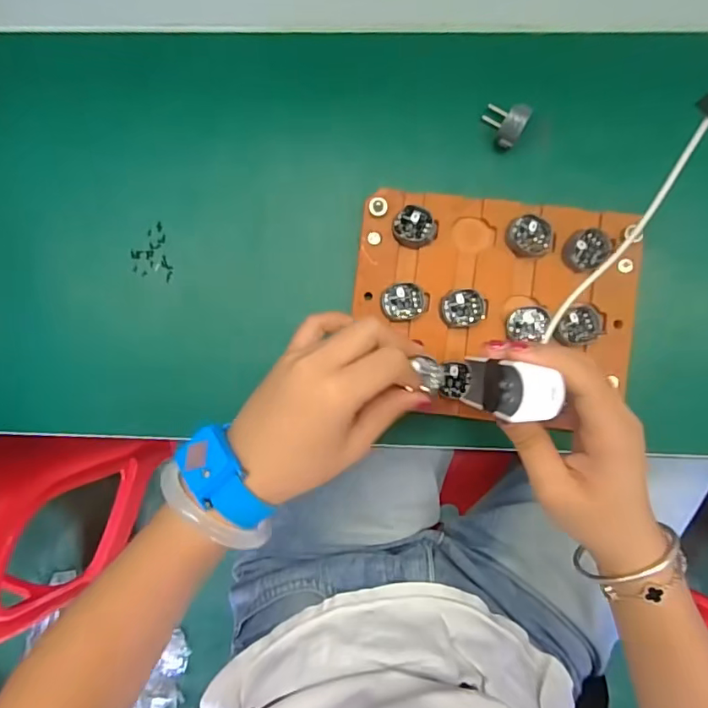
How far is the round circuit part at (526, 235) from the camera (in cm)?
35.3
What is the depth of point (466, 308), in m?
0.353
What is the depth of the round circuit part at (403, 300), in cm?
35.7
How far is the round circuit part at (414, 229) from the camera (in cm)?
35.6
